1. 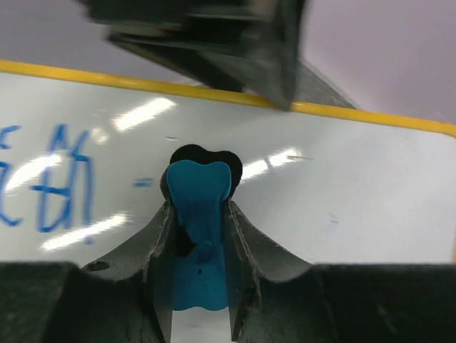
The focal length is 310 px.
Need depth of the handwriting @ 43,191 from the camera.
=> 6.0 in, roughly.
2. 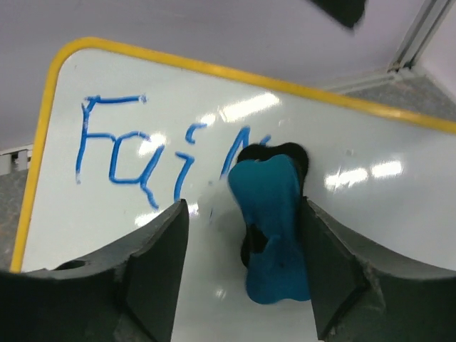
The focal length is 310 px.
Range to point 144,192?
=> Close to 7.0 in.
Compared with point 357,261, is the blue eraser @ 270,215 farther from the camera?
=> yep
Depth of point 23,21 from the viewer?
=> Maybe 12.6 in.
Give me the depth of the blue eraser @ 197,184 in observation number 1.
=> Estimated at 5.5 in.
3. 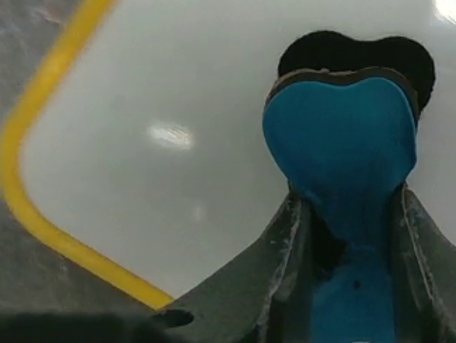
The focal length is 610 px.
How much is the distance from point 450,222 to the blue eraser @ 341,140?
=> 1.9 in
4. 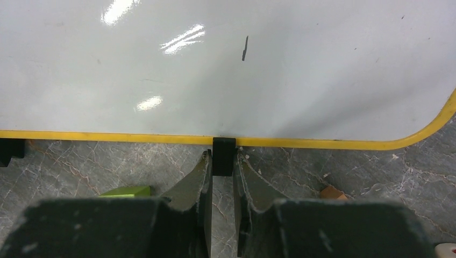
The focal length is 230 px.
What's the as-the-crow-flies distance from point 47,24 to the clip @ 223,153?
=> Roughly 5.9 in in a straight line.
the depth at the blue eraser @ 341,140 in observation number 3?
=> It's 5.0 in away.
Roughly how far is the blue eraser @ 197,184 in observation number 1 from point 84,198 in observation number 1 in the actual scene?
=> 2.5 in or so.
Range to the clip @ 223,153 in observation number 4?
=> About 5.7 in from the camera.
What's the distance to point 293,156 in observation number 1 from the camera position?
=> Point 293,156 in observation number 1 sits about 6.7 in away.
